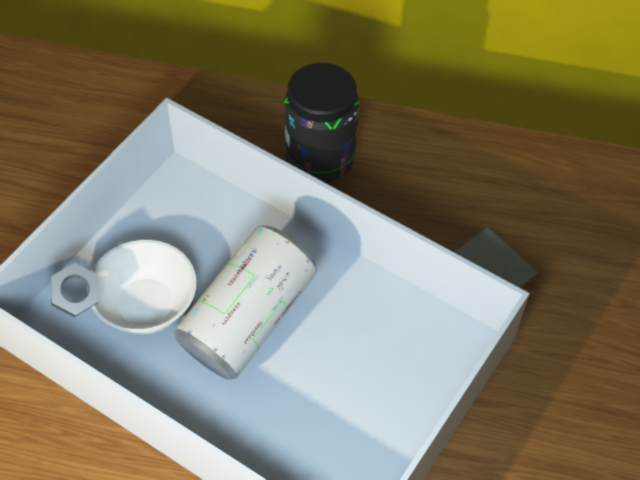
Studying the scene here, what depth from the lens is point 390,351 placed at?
98.4cm

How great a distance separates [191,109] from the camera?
3.738ft

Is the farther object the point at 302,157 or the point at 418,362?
the point at 302,157

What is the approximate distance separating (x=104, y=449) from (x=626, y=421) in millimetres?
438

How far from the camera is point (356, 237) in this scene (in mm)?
1022

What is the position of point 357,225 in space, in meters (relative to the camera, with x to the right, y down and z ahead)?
(0.034, -0.013, 1.007)

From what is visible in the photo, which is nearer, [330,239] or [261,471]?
[261,471]

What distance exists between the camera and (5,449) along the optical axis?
3.051ft

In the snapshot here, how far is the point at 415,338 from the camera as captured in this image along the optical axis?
99.2 centimetres

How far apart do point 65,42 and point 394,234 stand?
67.0 cm

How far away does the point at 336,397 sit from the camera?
0.958 metres

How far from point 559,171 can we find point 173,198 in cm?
37.6

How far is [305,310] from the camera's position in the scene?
100.6 centimetres

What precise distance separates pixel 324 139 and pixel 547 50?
381mm

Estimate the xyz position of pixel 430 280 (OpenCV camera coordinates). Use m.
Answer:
(0.098, 0.036, 1.002)

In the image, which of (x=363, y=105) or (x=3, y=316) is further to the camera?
(x=363, y=105)

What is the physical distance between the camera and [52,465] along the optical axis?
0.923 m

